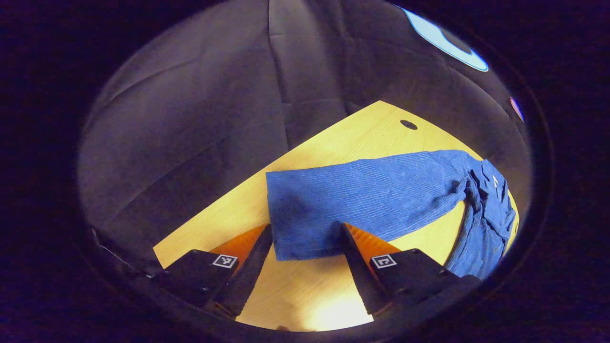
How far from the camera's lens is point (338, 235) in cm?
14.7
